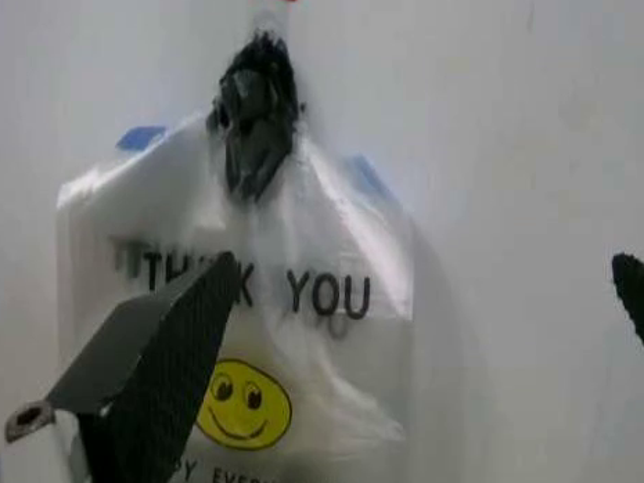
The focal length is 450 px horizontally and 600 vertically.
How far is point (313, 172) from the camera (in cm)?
43.1
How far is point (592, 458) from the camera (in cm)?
47.4
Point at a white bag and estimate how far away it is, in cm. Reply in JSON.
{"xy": [290, 471], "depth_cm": 43.7}
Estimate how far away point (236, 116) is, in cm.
41.6
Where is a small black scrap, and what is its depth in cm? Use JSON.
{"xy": [252, 116], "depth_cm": 41.5}
